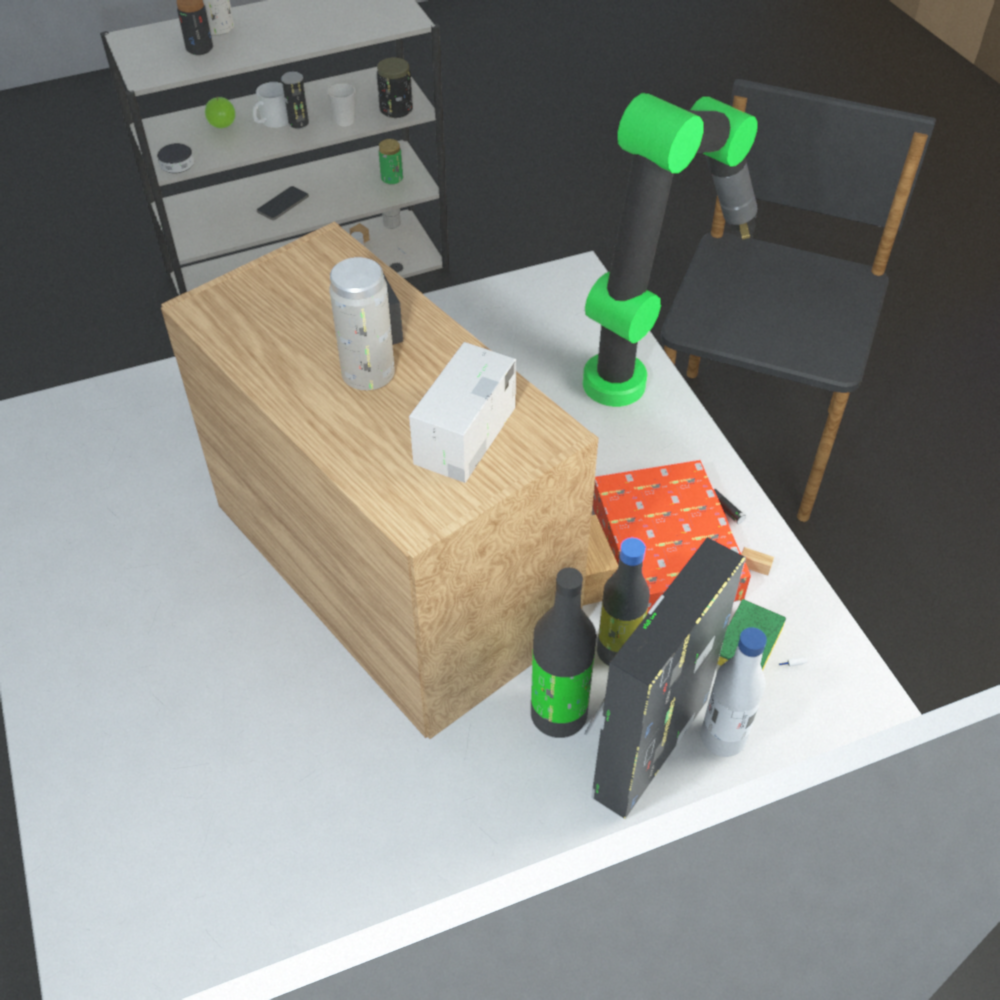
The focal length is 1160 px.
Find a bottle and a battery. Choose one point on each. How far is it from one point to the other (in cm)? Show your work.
Bottle: pixel (735, 697), depth ≈ 138.7 cm
Battery: pixel (730, 508), depth ≈ 173.7 cm
Difference in the image plane ≈ 23.2 cm
Depth difference = 173.7 - 138.7 = 35.0 cm
Distance = √(difference in the image plane² + depth difference²) = √(23.2² + 35.0²) = 42.0 cm
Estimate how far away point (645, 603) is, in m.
1.479
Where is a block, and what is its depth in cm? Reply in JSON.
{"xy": [758, 561], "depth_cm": 166.4}
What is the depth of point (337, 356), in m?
1.405
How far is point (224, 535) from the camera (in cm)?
172.6
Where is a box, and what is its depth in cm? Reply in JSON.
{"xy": [664, 675], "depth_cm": 122.8}
